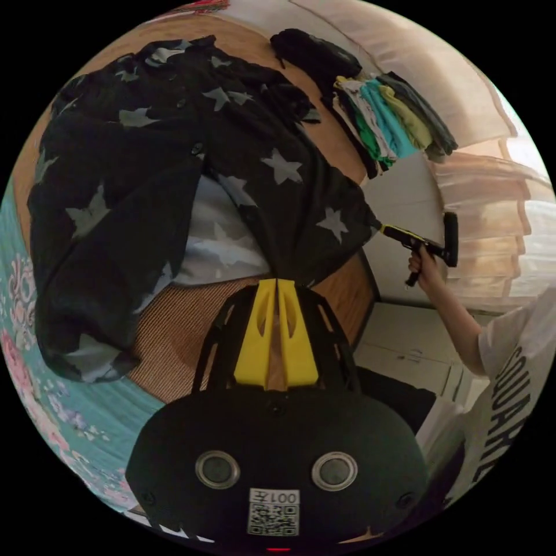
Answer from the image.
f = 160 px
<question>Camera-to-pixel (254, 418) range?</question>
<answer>1.7 in.</answer>
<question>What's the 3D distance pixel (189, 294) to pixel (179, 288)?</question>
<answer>0.6 in.</answer>
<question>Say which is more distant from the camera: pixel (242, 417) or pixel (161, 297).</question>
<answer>Pixel (161, 297).</answer>
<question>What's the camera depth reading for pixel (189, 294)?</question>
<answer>7.9 in.</answer>
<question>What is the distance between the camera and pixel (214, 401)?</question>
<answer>1.9 in.</answer>
